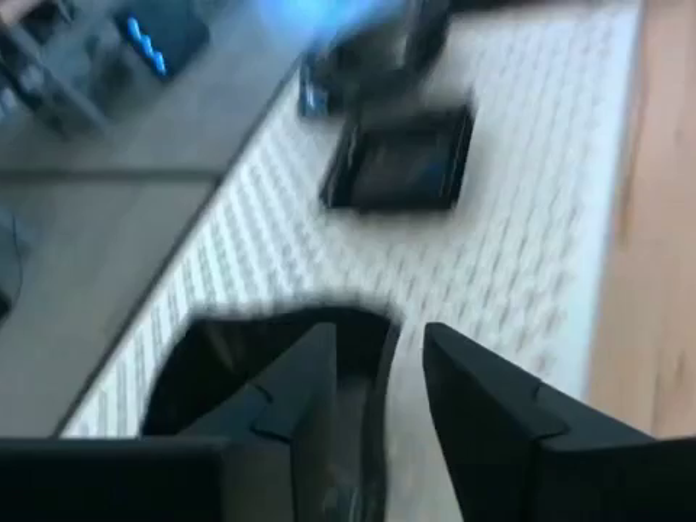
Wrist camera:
Comparing pixel (118, 54) with pixel (418, 454), the nearer to the camera is pixel (418, 454).
Seen from the camera, pixel (345, 305) lies at a depth of 0.15 m.
Comparing pixel (189, 86) with pixel (119, 90), the nearer to the camera is pixel (189, 86).
The distance from the camera to pixel (521, 86) is 0.24 m.
Relative to the camera, pixel (76, 86) sits at a depth of 3.05 m.
The vector from pixel (119, 90) to pixel (76, 86) has a length of 0.47 m.
